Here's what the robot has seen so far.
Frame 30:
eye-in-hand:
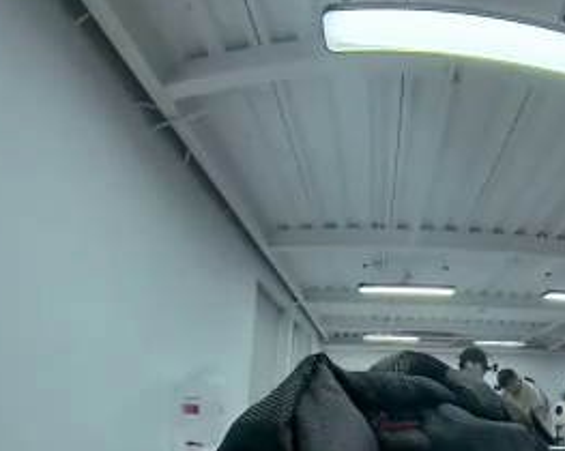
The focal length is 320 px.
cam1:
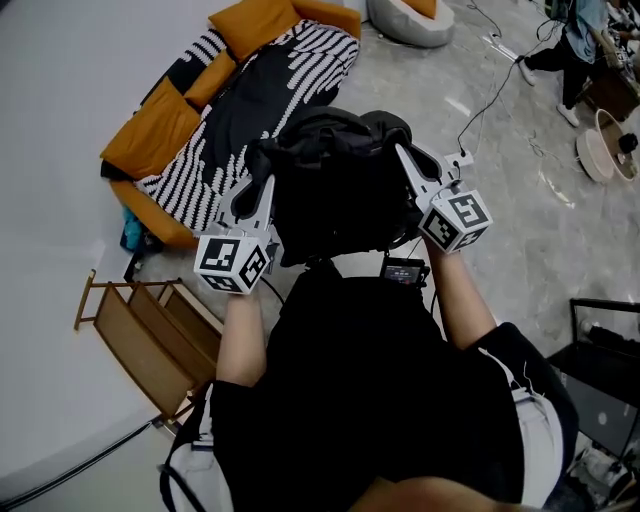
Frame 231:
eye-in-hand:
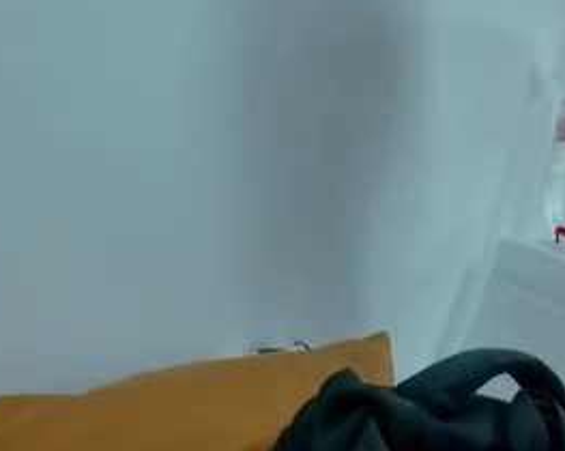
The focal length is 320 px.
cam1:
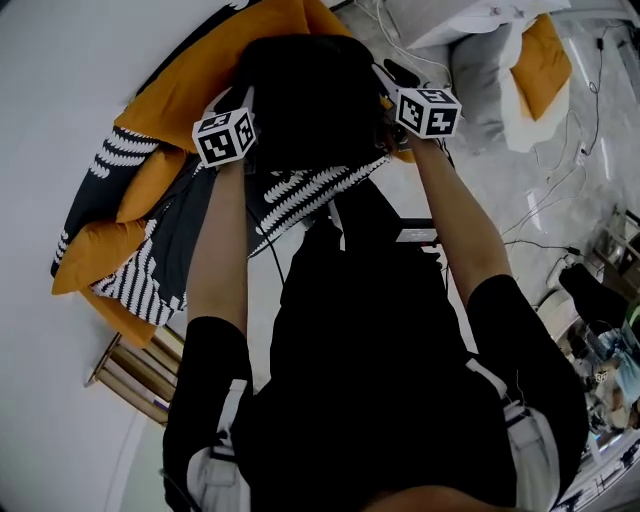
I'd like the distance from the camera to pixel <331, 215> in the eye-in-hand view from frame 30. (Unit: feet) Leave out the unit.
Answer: 9.4
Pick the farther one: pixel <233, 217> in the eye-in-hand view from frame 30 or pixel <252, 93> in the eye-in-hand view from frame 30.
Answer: pixel <233, 217> in the eye-in-hand view from frame 30
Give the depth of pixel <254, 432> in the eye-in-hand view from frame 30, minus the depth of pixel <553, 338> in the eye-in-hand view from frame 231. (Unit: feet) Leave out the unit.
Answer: -1.2
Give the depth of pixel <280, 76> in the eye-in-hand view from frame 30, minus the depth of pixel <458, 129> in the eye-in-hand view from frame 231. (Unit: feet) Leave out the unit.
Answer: 4.0
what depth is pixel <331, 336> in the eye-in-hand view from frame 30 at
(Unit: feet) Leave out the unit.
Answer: 12.2
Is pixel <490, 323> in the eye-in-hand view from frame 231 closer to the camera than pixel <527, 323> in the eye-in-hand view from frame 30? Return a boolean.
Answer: True
